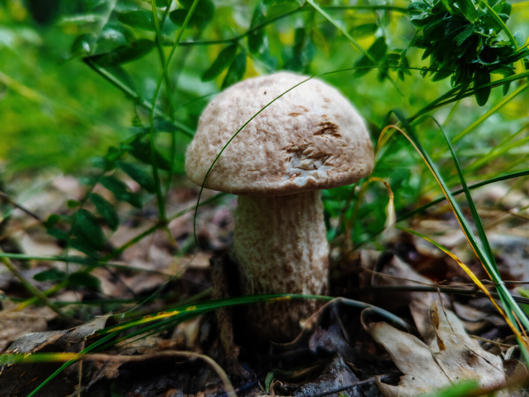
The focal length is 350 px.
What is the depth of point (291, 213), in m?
0.134
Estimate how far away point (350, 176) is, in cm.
11.6
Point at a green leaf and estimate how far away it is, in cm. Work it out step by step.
Pixel: (124, 53)
Edges: (85, 59), (154, 44)
Apparent span = √((154 - 85)² + (59 - 44)²) = 71 px
True span ≈ 2.8 cm
Distance = focal length · true span / apparent span = 350 · 2.8 / 71 = 13.8 cm
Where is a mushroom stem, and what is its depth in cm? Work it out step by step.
Pixel: (281, 258)
Edges: (278, 340), (283, 196)
Apparent span = √((283 - 278)² + (340 - 196)²) = 144 px
True span ≈ 5.8 cm
Distance = focal length · true span / apparent span = 350 · 5.8 / 144 = 14.1 cm
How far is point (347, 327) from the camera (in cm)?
14.3
